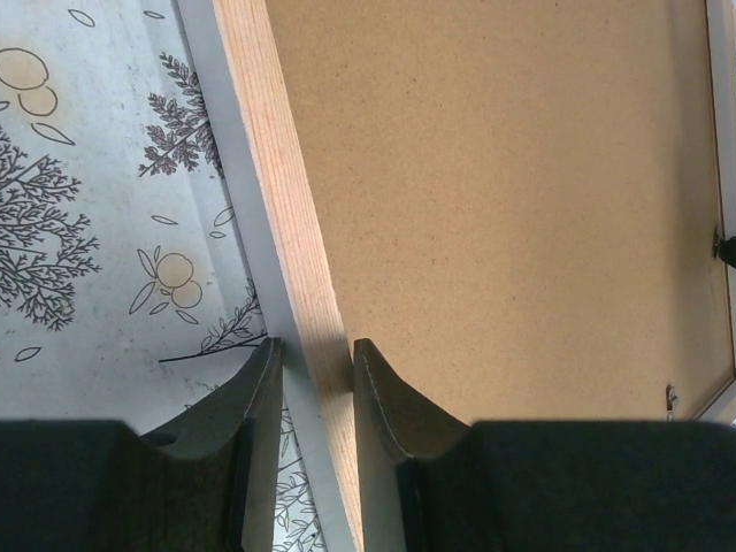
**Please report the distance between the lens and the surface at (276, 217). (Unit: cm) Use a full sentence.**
The surface at (276, 217) appears at a camera distance of 13.8cm.

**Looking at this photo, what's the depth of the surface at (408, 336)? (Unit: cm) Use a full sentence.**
The distance between the lens and the surface at (408, 336) is 17.8cm.

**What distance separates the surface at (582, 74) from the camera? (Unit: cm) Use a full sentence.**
From the lens, the surface at (582, 74) is about 24.2cm away.

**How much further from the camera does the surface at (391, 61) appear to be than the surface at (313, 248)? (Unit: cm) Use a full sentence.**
From the camera, the surface at (391, 61) is more distant than the surface at (313, 248) by 2.8cm.

